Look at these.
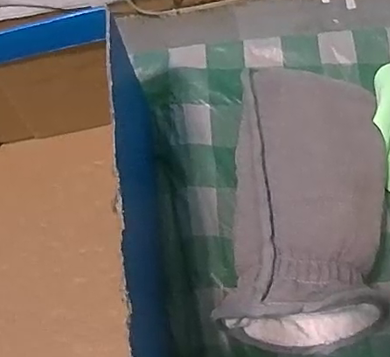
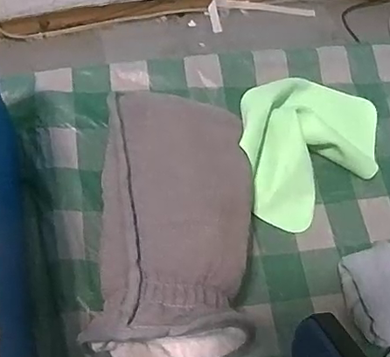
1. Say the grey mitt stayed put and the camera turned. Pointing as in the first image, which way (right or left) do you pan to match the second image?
right
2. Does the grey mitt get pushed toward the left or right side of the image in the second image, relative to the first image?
left
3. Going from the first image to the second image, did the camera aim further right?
yes
